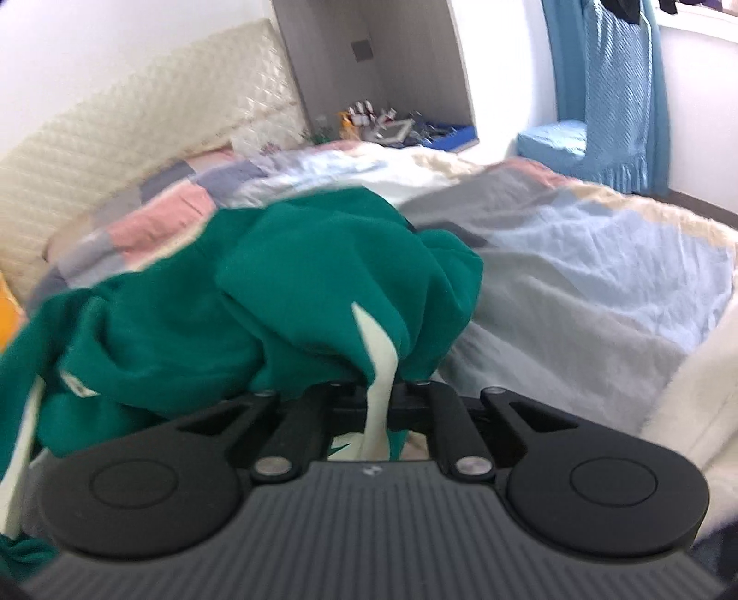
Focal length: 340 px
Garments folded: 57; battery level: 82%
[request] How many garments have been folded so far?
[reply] So far, 57 garments have been folded.
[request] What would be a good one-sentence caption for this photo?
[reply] A black gripper is in front of a crumpled green cloth with pale trim on a bed.
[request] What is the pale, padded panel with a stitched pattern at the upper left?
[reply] A quilted headboard
[request] How far from the camera would you say point (462, 96) is?
[reply] 104.0 cm
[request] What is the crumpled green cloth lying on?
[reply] The green cloth is lying on the bed, on top of the patchwork-patterned cover.
[request] does the camera sit more than 280 cm from the blue curtain at (569, 74)
[reply] Nope
